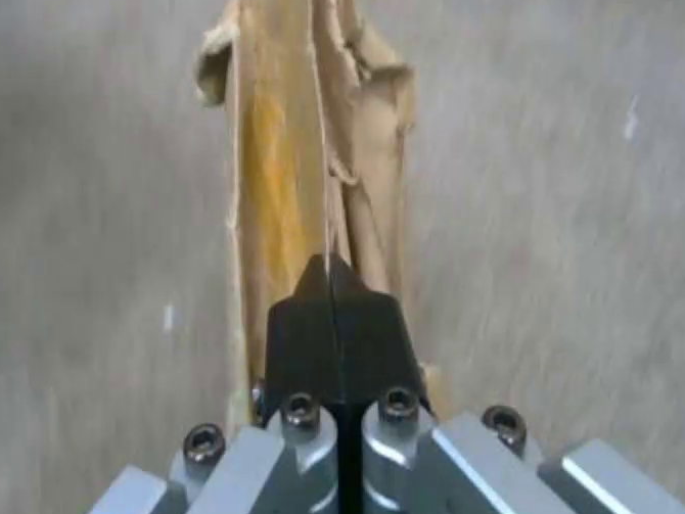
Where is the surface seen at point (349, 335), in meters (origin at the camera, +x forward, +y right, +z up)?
(0.111, 0.001, -0.013)

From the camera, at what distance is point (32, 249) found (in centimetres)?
33.5

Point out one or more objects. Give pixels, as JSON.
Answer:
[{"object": "crumpled wrapper", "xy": [290, 122]}]

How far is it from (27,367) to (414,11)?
1.309 ft

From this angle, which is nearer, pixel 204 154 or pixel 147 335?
pixel 147 335

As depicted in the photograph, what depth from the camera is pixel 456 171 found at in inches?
15.57

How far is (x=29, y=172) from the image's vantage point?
0.367 meters

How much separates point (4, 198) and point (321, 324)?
1.146 ft

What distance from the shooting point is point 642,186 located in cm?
40.1

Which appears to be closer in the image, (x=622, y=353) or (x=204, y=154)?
(x=622, y=353)

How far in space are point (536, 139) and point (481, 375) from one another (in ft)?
0.567

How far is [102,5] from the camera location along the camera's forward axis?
0.467m

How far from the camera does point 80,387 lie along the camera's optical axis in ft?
0.964

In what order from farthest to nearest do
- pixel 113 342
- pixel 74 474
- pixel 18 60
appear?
pixel 18 60 > pixel 113 342 > pixel 74 474

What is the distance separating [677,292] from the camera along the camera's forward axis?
359 millimetres

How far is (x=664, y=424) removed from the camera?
0.316m

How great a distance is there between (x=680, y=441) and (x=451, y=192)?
0.177 metres

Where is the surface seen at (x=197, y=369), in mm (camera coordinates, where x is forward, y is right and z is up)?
(306, -90, -52)
